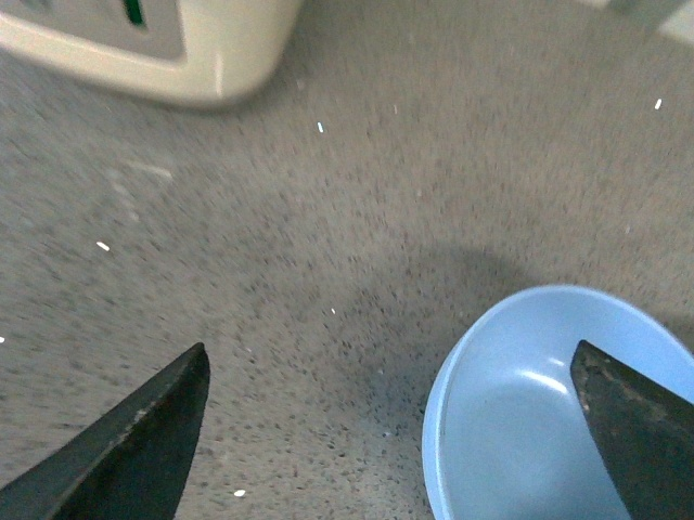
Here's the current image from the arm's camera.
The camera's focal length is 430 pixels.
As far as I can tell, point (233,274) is 21 cm from the camera.
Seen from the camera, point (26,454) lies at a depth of 16 cm.
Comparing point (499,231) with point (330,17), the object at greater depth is point (330,17).
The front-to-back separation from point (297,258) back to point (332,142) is 4 cm.
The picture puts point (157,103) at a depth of 23 cm.
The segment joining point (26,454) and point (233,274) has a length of 11 cm.
